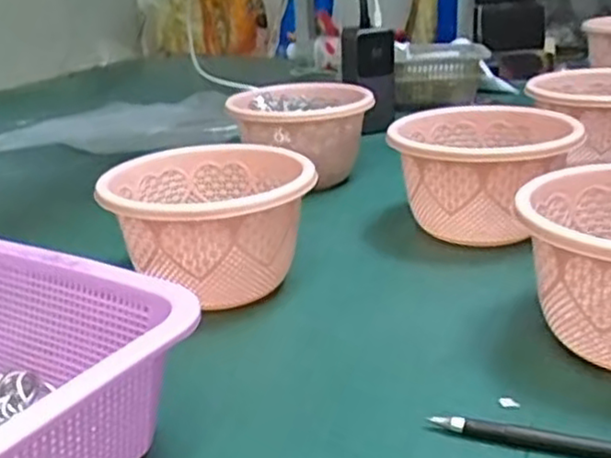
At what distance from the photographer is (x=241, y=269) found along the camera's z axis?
1.539ft

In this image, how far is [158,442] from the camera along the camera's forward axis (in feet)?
1.21

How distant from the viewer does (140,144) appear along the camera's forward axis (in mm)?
872

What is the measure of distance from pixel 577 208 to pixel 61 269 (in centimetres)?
31.6

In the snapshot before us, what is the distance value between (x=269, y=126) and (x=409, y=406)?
36.1cm

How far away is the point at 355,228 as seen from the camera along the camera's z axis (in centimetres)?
63.2

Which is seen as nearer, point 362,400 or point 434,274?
point 362,400

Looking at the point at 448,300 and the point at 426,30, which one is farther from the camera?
the point at 426,30

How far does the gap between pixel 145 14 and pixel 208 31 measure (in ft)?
0.70

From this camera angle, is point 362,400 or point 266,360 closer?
point 362,400

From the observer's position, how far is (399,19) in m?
2.36

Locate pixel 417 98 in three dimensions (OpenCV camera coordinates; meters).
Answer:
(0.156, -0.181, 1.022)

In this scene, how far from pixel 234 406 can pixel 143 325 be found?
78 millimetres

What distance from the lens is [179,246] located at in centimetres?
45.4

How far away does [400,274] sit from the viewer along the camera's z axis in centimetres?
51.8

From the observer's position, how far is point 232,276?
47.1 cm

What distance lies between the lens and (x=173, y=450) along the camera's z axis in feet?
1.20

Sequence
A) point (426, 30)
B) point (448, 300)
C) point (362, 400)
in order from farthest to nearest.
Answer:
point (426, 30), point (448, 300), point (362, 400)

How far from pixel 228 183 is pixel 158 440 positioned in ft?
0.80

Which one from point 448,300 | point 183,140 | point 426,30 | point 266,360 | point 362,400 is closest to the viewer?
point 362,400

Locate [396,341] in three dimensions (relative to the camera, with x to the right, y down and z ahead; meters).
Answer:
(0.055, 0.069, 0.439)

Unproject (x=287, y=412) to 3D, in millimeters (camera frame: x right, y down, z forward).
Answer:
(-10, 100, 388)

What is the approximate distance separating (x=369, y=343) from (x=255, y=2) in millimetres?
2065
